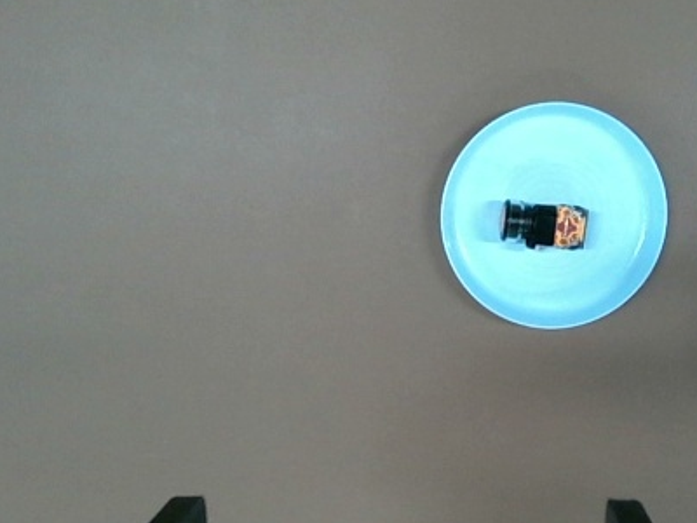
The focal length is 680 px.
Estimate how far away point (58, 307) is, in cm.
59.1
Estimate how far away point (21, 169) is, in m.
0.574
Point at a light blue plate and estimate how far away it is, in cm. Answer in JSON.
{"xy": [549, 152], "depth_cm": 56.4}
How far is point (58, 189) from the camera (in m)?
0.576
